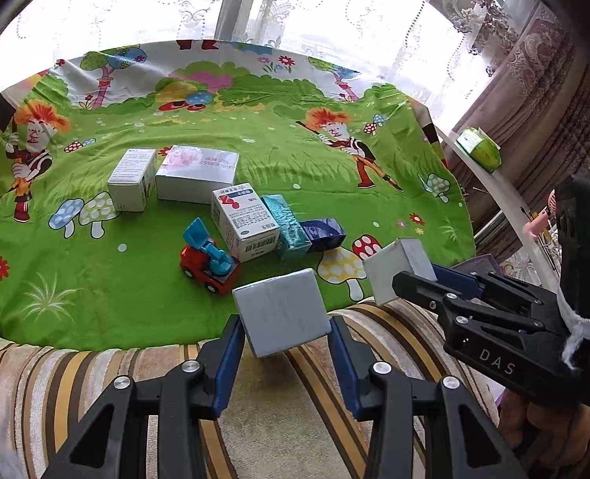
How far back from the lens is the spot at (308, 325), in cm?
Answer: About 10.6 cm.
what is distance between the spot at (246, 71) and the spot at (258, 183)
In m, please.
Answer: About 0.371 m.
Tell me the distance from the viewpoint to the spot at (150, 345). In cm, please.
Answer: About 15.5 cm.
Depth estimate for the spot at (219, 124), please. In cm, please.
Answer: About 38.5 cm.
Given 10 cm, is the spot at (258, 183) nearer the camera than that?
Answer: No.
